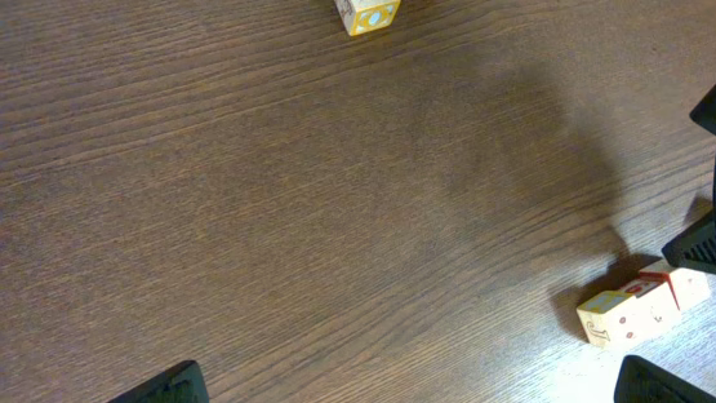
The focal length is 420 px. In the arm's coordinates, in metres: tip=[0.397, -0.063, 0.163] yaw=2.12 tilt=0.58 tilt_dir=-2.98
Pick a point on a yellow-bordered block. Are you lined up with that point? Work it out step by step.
Yellow-bordered block: pixel (370, 20)
Spot straight below the gripper: (343, 306)
Error right in the picture ~ 0.011 m
Error up in the picture ~ 0.179 m
Picture right, in the arm's axes = (cos(yaw), sin(yaw)) = (cos(2.12), sin(2.12)) = (-0.522, 0.853)
Picture up, in the arm's axes = (-sin(yaw), cos(yaw)) = (-0.853, -0.522)
Move = error right * picture right + error up * picture up = 0.011 * (-0.522, 0.853) + 0.179 * (-0.853, -0.522) = (-0.158, -0.084) m
Goal = tip + move = (0.397, -0.063) + (-0.158, -0.084) = (0.239, -0.147) m
Length of the move = sqrt((-0.158)**2 + (-0.084)**2) = 0.179 m
Lined up (within 0.02 m)? 0.179 >= 0.02, so no
